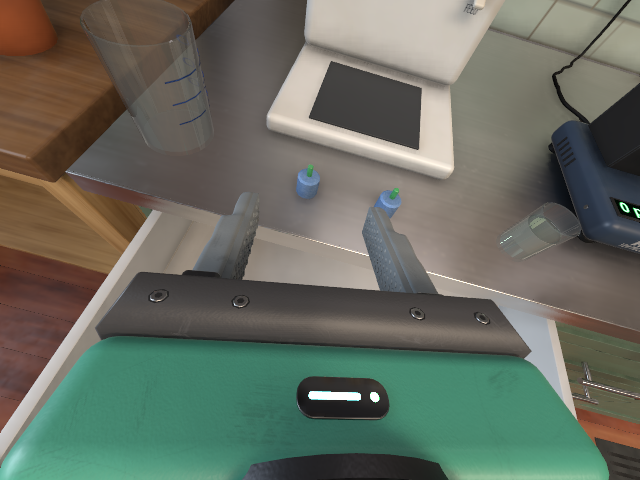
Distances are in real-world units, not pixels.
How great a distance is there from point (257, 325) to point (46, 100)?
419 millimetres

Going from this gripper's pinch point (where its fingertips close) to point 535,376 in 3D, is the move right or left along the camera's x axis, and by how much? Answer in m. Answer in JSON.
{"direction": "right", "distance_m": 0.057}

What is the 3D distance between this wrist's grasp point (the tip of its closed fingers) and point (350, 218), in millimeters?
130

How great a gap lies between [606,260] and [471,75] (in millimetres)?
377

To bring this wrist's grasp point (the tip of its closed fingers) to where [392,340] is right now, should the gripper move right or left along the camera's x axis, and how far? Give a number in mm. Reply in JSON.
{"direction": "right", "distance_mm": 23}

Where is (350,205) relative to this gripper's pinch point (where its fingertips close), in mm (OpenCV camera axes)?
(39, -23, 133)

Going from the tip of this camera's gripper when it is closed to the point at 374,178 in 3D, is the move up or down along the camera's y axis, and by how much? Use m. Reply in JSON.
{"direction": "up", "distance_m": 0.059}

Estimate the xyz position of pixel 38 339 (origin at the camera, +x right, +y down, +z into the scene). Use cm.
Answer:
(-100.9, 35.7, 94.0)

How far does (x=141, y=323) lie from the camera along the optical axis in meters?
0.061

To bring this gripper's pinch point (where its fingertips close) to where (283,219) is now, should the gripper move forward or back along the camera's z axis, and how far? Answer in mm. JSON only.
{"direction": "forward", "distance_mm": 110}

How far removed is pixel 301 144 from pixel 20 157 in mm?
287

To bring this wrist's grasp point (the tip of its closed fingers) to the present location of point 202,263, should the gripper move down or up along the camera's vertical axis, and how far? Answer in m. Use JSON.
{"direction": "down", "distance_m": 0.025}

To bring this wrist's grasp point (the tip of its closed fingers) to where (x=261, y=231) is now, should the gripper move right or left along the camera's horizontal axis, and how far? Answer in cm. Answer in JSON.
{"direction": "left", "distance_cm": 5.7}

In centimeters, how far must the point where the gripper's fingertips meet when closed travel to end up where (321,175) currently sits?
15.9

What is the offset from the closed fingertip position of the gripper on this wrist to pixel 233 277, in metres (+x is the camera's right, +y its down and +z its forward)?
(-0.029, 0.031, -0.064)

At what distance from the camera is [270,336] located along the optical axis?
6.3 cm

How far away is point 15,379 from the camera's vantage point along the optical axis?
0.878 meters

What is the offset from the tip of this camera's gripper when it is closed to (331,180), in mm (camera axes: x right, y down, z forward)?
(18, -54, 146)

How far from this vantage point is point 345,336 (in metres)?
0.067

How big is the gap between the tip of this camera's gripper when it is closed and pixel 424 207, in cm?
19.8
